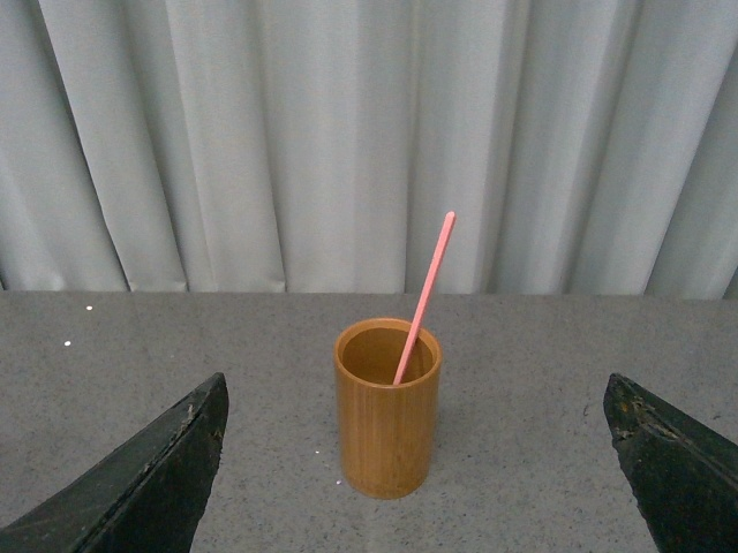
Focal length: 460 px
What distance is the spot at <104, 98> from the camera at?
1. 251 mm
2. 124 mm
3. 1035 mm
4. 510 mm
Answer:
4.
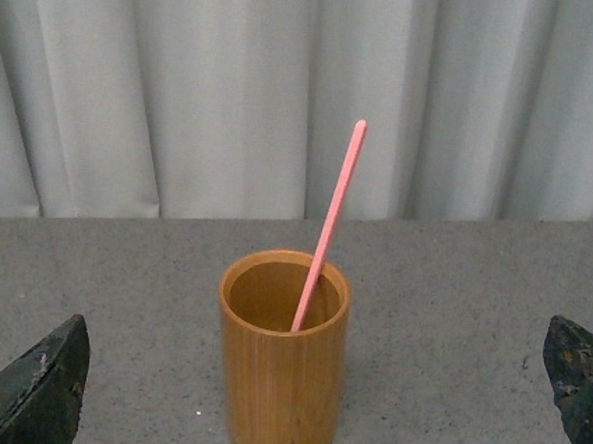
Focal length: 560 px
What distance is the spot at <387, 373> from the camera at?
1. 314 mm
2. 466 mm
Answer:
2.
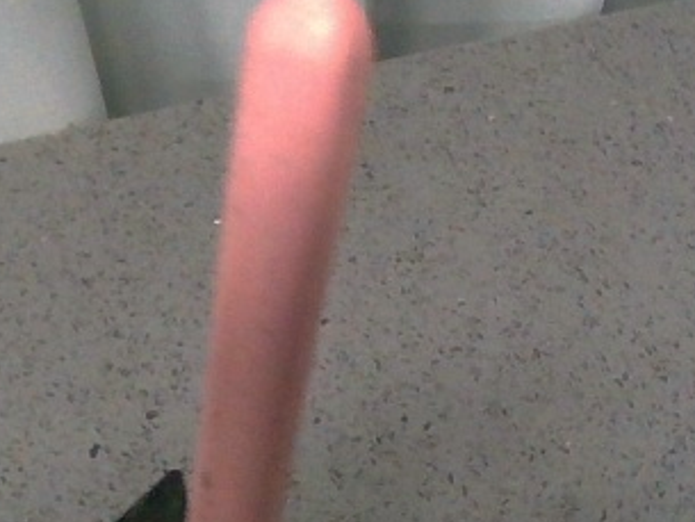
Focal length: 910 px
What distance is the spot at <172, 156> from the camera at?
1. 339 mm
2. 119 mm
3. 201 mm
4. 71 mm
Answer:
1.
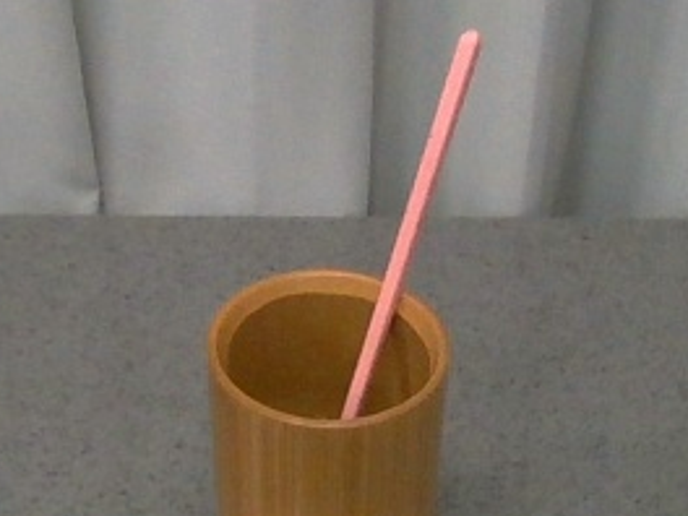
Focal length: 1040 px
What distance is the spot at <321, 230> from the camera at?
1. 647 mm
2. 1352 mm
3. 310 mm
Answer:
1.
